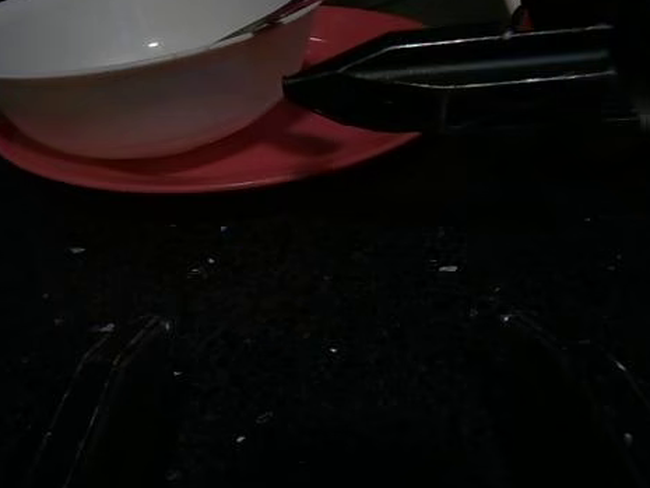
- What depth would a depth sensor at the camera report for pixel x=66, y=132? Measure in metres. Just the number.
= 0.182
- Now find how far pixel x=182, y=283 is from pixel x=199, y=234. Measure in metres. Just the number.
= 0.025
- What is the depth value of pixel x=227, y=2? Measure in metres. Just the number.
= 0.248
